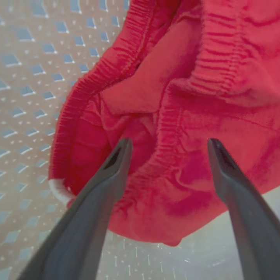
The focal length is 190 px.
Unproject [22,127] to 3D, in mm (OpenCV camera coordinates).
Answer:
(-56, -6, 96)

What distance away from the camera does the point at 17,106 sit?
0.09 m

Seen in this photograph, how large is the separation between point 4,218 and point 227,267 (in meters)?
0.17

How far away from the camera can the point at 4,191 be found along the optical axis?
0.319ft

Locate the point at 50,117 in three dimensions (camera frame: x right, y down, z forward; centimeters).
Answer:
(-4.8, -1.2, 10.7)

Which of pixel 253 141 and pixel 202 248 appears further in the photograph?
pixel 202 248

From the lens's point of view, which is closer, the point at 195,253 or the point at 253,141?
the point at 253,141

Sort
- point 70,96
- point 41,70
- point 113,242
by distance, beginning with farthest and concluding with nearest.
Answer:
point 113,242 > point 70,96 > point 41,70

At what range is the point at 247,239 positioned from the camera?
5.9 centimetres

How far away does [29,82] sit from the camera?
8.7 cm

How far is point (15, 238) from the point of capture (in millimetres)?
101

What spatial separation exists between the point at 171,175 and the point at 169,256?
0.08 m

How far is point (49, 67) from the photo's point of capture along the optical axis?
0.09 m

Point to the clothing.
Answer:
(263, 77)

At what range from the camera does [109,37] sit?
0.11 meters

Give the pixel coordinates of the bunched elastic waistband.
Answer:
(163, 128)

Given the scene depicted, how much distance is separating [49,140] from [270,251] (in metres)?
0.11

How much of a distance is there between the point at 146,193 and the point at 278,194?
11.5cm

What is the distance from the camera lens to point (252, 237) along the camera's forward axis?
5.8 centimetres
